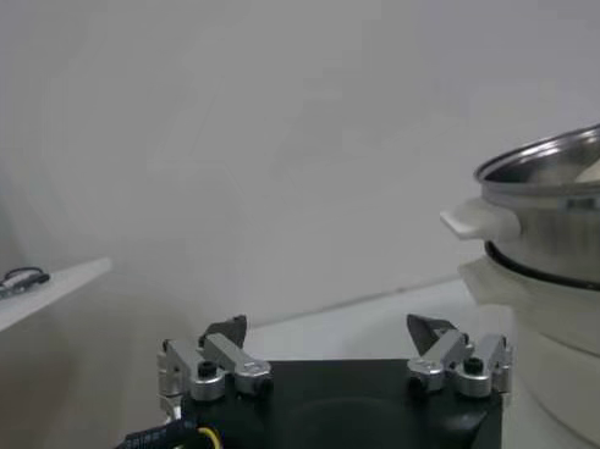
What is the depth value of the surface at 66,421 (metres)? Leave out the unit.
0.820
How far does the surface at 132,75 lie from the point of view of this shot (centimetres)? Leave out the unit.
66.1
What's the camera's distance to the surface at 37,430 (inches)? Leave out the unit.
32.6
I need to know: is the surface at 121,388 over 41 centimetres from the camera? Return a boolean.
True
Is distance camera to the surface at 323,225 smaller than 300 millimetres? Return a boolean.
False
